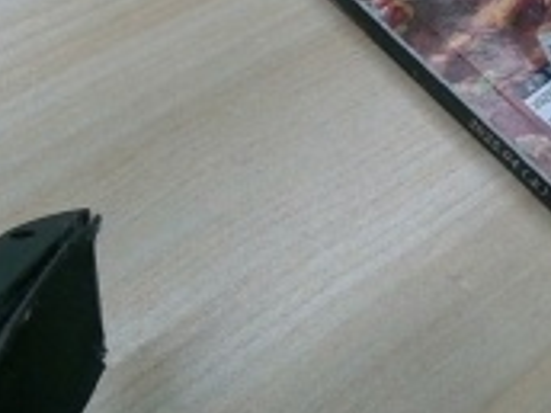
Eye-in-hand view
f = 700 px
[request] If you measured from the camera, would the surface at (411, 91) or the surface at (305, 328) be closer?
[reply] Comparing the surface at (411, 91) and the surface at (305, 328), the smaller distance from the camera belongs to the surface at (305, 328).
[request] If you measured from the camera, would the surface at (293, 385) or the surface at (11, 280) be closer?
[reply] Comparing the surface at (293, 385) and the surface at (11, 280), the smaller distance from the camera belongs to the surface at (11, 280).
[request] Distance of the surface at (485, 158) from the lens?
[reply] The camera depth at the surface at (485, 158) is 14.0cm.
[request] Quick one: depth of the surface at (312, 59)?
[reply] The estimated depth of the surface at (312, 59) from the camera is 15.1cm.
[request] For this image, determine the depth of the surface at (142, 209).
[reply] Looking through the camera, the surface at (142, 209) is about 13.5cm away.
